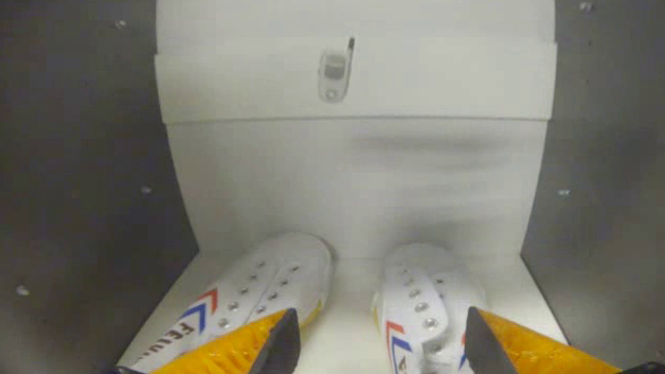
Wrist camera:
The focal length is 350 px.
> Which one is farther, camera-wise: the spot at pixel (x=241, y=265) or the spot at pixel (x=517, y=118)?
The spot at pixel (x=241, y=265)
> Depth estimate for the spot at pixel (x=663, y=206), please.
About 4.1 inches
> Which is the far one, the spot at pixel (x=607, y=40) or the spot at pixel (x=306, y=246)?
The spot at pixel (x=306, y=246)
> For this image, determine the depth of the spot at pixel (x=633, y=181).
About 5.1 inches
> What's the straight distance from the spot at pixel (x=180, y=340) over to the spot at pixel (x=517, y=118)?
About 12.1 inches
